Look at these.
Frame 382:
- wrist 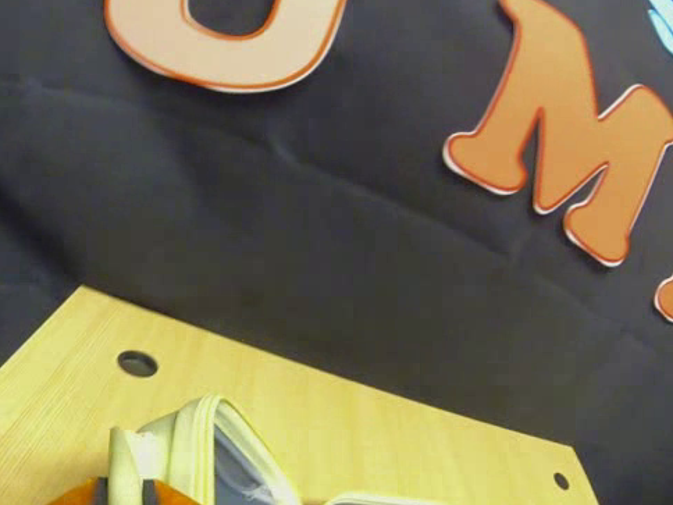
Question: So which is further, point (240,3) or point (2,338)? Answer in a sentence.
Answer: Point (2,338) lies farther out.

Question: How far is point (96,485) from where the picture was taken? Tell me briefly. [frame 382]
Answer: About 10.6 cm.

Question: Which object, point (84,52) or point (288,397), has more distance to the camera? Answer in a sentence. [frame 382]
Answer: It would be point (288,397).

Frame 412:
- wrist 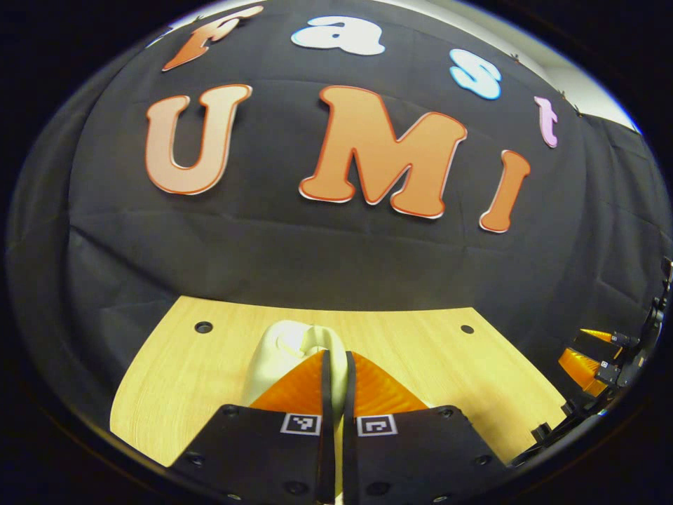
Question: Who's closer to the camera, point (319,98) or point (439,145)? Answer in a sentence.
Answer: It looks like point (319,98) is nearer.

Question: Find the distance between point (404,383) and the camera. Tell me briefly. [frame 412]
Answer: Roughly 44.9 cm.

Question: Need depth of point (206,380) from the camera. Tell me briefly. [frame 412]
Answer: Approximately 37.3 cm.

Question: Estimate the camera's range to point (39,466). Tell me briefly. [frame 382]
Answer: 31.2 cm, roughly.

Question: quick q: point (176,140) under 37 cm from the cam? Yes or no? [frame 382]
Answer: No

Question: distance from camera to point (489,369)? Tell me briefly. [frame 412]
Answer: Looks like 47.9 cm.

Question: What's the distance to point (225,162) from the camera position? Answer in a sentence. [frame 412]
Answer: Its depth is about 43.5 cm.

